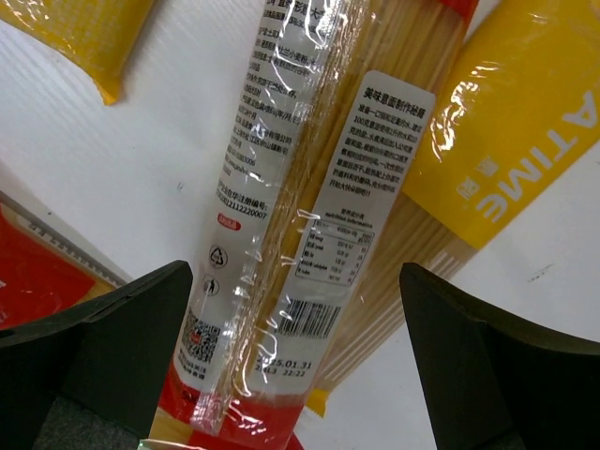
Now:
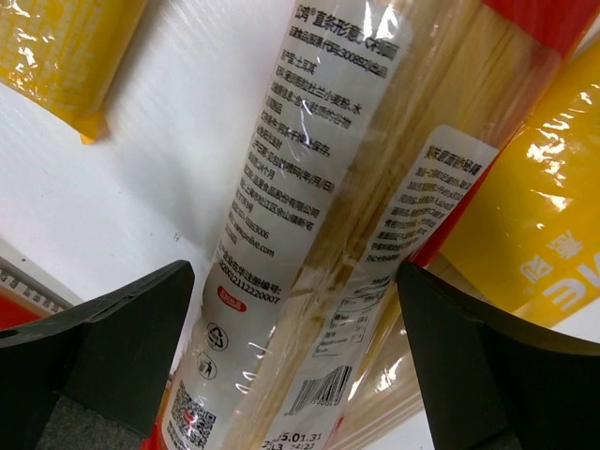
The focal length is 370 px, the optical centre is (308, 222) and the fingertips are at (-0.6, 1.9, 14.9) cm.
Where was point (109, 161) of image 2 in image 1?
[125, 121]
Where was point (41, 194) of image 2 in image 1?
[69, 153]
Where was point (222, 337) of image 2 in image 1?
[222, 255]
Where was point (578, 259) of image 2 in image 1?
[497, 177]
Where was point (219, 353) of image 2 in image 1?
[220, 270]
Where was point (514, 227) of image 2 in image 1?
[448, 155]
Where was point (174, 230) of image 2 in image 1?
[179, 178]
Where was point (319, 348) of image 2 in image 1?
[300, 266]
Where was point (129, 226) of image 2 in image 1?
[141, 177]
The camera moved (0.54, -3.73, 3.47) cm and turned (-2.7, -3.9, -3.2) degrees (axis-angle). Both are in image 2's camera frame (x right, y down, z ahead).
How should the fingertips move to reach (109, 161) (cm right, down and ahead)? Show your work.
In image 1: (125, 121)
Lens distortion: small
With the camera's turn undone = (125, 121) rotated by (2.7, 3.9, 3.2) degrees = (159, 96)
Shift in y = 96 − 161 = -65 px
Pixels from centre = 96 − 222 = -126 px
Depth = (focal length × move down − pixels from centre × move ahead) ÷ shift = (370 × (-3.73) − (-126) × 3.47) ÷ (-65) = (-1380.1 − (-437.22)) ÷ (-65) = -942.88 ÷ (-65) = 14.5 cm
Right of the camera = (x − centre x) × depth ÷ focal length = (109 − 308) × 14.5 ÷ 370 = -7.8 cm
Down from the camera = (y − centre y) × depth ÷ focal length = (161 − 222) × 14.5 ÷ 370 = -2.4 cm
Offset = (right, down, depth) − fingertips = (-7.8, -2.4, 14.5) − (-0.6, 1.9, 14.9) = (-7.2, -4.3, -0.4) cm
Would the fingertips close on that exact spot? no
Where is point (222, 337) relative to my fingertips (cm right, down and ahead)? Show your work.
In image 1: (222, 255)
Lens distortion: small
With the camera's turn undone = (222, 255) rotated by (2.7, 3.9, 3.2) degrees = (247, 233)
Shift in y = 233 − 337 = -104 px
Pixels from centre = 233 − 222 = 11 px
Depth = (focal length × move down − pixels from centre × move ahead) ÷ shift = (370 × (-3.73) − 11 × 3.47) ÷ (-104) = (-1380.1 − 38.17) ÷ (-104) = -1418.27 ÷ (-104) = 13.6 cm
Right of the camera = (x − centre x) × depth ÷ focal length = (222 − 308) × 13.6 ÷ 370 = -3.2 cm
Down from the camera = (y − centre y) × depth ÷ focal length = (337 − 222) × 13.6 ÷ 370 = 4.2 cm
Offset = (right, down, depth) − fingertips = (-3.2, 4.2, 13.6) − (-0.6, 1.9, 14.9) = (-2.6, 2.3, -1.3) cm
Would the fingertips close on that exact spot? maybe
